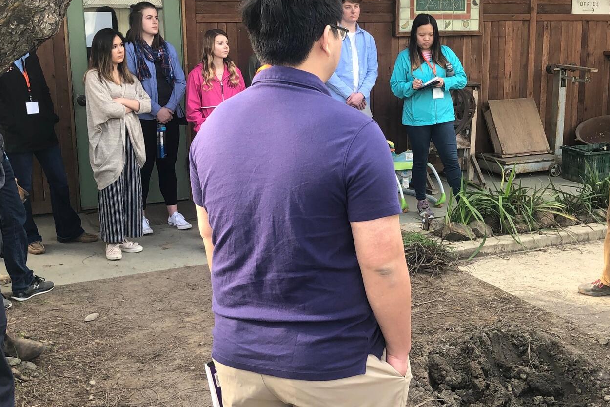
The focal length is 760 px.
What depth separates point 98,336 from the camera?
4.67m

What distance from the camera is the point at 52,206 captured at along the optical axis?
6.54 metres

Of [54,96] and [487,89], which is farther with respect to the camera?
[487,89]

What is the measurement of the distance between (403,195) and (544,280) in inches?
94.9

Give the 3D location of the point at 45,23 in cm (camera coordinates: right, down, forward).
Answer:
(-127, -88, 383)

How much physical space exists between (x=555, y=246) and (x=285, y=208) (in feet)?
17.0

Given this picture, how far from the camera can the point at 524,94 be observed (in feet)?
30.9

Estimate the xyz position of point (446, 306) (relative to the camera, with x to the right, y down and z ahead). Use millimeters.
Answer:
(943, 684, 4983)

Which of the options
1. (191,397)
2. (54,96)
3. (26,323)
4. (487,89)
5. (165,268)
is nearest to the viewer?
(191,397)

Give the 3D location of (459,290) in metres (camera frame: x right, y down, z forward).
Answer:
(1.10, 0.62, 5.32)

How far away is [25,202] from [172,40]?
212cm

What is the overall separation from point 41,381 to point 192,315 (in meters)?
1.13

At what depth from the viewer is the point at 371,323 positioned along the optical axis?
1.90 meters

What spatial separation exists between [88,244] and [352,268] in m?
5.12

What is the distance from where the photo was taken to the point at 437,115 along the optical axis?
7.10m

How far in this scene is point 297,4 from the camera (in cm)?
181

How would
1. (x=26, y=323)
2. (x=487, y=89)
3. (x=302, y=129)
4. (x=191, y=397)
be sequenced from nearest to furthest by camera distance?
1. (x=302, y=129)
2. (x=191, y=397)
3. (x=26, y=323)
4. (x=487, y=89)

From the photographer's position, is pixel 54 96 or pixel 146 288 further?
pixel 54 96

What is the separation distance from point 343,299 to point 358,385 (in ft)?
0.71

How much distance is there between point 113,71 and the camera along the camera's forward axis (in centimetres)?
607

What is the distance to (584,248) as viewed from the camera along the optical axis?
21.0ft

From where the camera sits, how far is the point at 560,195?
7368mm
